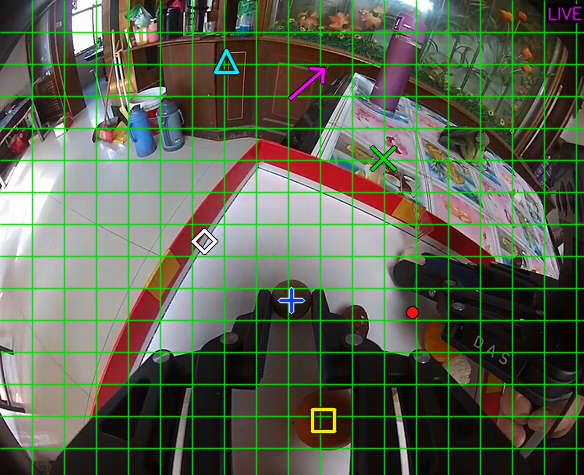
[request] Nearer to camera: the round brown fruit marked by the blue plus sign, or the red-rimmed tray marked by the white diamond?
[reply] the round brown fruit
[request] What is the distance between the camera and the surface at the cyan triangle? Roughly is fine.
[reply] about 929 millimetres
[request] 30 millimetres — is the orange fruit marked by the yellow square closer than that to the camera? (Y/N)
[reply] N
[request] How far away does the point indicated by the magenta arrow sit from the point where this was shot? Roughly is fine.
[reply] about 955 millimetres
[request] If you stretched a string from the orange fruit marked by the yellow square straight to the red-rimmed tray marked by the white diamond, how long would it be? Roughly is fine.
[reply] about 124 millimetres
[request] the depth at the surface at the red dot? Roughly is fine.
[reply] about 142 millimetres
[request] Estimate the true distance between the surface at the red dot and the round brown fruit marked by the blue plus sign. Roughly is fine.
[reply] about 97 millimetres
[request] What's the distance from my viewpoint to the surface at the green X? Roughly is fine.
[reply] about 260 millimetres
